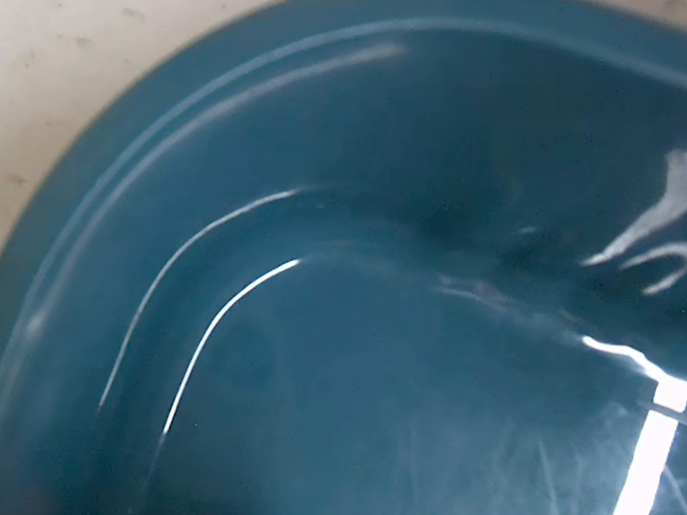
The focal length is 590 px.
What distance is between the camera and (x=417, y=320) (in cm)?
12.4

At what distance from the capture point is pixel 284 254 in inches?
4.71

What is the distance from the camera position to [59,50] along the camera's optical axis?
122mm

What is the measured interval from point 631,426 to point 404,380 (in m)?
0.04

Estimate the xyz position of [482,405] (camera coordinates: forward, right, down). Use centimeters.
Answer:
(12.5, 2.6, 2.8)

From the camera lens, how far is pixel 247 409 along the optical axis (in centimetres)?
11.6

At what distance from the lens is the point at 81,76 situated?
12.2 centimetres

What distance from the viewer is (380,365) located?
0.401 feet

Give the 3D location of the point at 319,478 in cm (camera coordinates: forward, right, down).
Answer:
(11.7, -0.5, 4.2)

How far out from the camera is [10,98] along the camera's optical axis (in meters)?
0.12

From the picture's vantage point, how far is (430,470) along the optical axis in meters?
0.12

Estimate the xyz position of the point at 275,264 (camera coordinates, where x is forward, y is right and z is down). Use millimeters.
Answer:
(119, -14, 2)

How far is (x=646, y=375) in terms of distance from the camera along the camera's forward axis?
13.0cm
